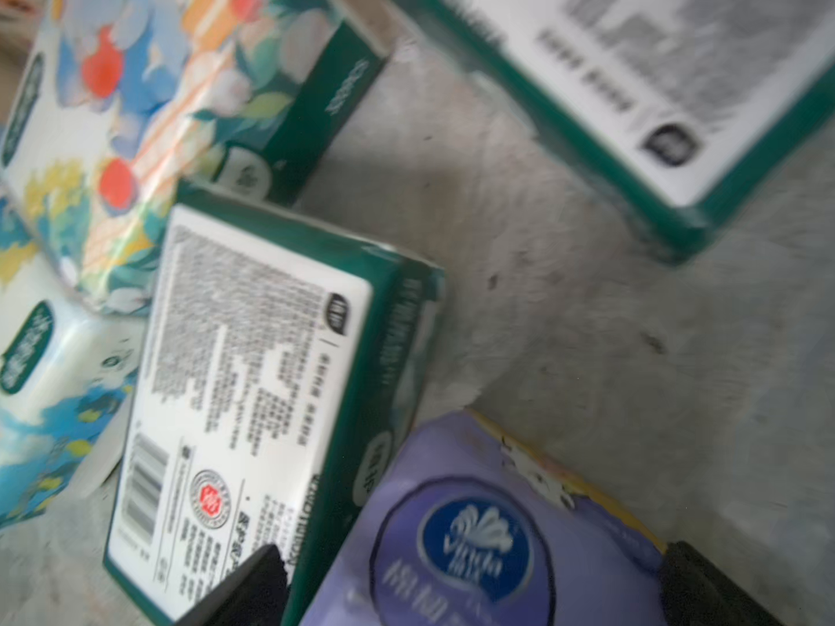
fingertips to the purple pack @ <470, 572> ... 0.3 cm
